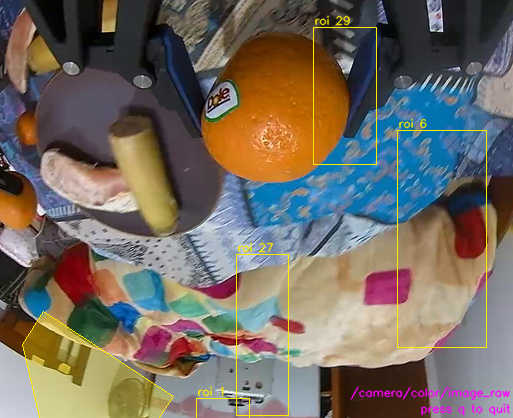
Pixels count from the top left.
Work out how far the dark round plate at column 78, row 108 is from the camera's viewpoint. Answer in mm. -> 170
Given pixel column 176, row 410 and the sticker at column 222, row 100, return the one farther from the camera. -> pixel column 176, row 410
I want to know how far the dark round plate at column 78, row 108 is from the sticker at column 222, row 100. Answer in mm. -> 171
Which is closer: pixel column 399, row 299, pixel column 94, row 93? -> pixel column 94, row 93
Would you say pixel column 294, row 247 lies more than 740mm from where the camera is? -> Nope
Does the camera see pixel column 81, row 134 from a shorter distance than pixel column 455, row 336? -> Yep
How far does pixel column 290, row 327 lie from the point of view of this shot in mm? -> 527
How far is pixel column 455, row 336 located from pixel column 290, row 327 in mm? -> 1875
